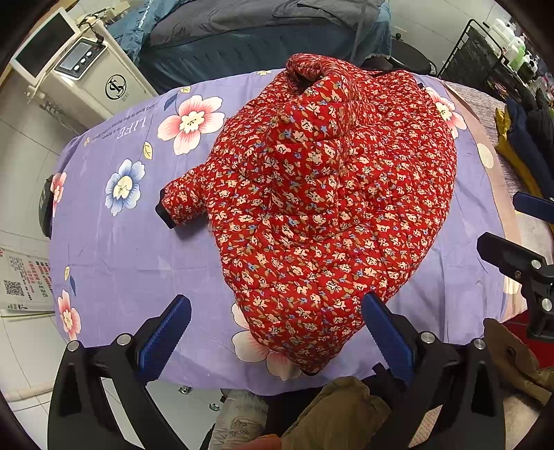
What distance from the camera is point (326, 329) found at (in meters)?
0.24

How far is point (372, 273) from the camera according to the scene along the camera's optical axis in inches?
9.59

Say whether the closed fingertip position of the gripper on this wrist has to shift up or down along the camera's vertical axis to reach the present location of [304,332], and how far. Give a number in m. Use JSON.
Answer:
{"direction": "down", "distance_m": 0.094}

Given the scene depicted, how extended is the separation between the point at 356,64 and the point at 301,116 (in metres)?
0.93

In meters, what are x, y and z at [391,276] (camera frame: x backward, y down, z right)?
(-0.242, 0.061, 0.150)

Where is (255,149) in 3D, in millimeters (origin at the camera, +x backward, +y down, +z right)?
(-256, -102, -26)

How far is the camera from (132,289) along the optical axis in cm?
36.6

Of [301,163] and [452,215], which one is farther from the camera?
[452,215]

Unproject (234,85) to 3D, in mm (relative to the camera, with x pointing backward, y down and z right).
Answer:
(-478, -397, -114)

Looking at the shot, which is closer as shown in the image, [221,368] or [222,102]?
[221,368]

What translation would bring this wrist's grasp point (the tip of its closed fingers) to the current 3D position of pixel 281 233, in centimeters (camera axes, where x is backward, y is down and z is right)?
(-13.8, -2.9, 0.8)

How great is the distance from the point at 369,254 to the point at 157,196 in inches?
16.74

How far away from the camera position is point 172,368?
0.33 meters

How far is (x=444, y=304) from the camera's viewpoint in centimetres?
30.1

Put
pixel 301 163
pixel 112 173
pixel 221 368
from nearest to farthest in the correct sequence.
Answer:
1. pixel 301 163
2. pixel 221 368
3. pixel 112 173

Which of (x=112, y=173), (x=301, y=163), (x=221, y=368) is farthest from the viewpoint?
(x=112, y=173)

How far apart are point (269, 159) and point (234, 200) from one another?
8.3 centimetres

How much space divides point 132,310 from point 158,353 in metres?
0.40

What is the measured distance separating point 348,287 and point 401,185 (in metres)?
0.17

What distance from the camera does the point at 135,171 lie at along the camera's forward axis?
44.0 centimetres

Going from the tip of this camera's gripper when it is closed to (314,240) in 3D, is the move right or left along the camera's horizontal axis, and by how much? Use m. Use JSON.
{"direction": "right", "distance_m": 0.049}

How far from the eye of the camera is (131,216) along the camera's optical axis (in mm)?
408

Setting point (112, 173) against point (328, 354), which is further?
point (112, 173)

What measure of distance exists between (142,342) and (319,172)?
0.22 metres

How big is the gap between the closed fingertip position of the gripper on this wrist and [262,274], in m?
0.14

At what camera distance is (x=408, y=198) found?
0.27 m

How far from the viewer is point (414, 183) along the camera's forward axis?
10.51 inches
